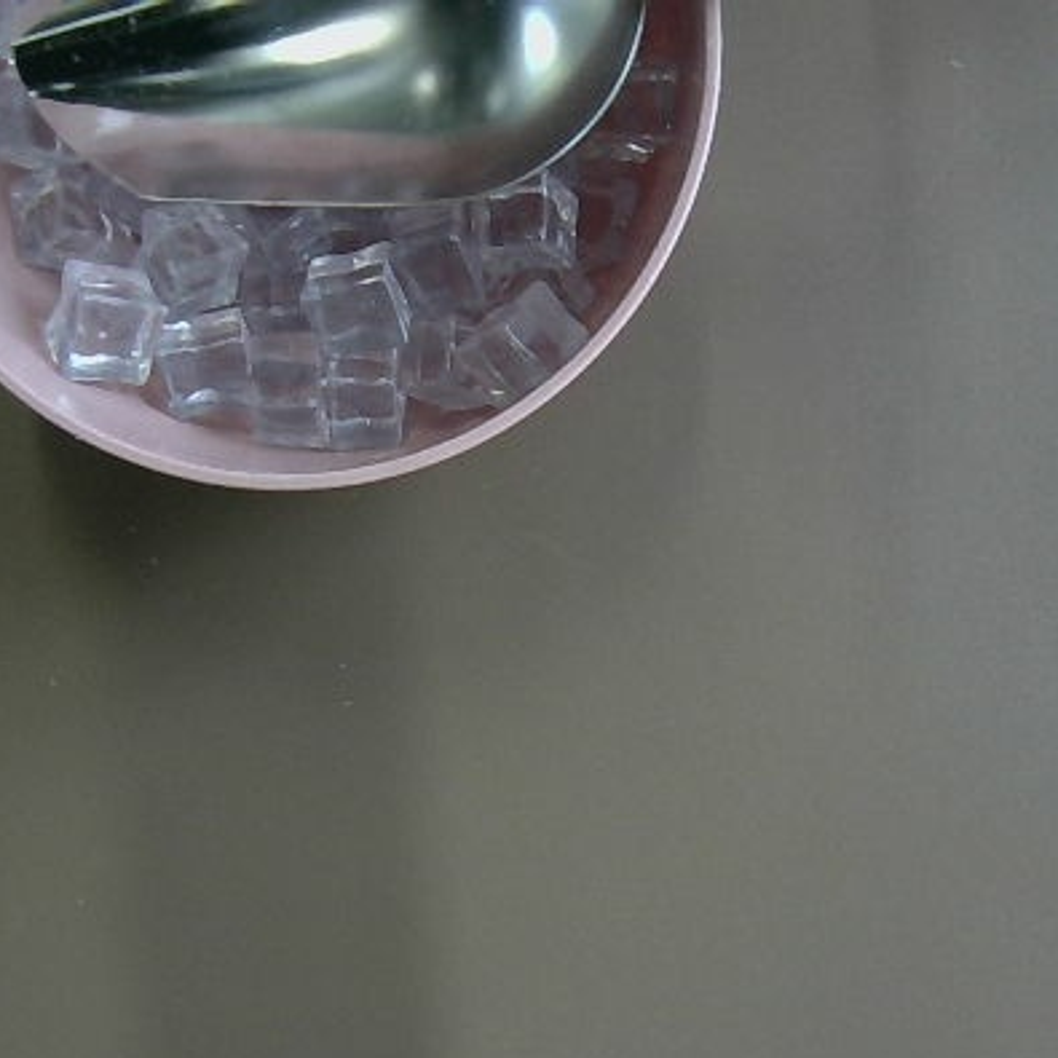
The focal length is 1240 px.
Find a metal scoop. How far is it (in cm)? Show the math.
Position in the image: (220, 100)
Edges: (38, 103), (606, 103)
Size in the image = 606 - 38 = 568 px
Physical size ~ 13.8 cm
Depth = focal length * physical size / size in the image = 1240 * 13.8 / 568 = 30.1 cm
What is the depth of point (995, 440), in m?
0.38
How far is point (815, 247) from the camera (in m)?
0.38
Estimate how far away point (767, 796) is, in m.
0.39
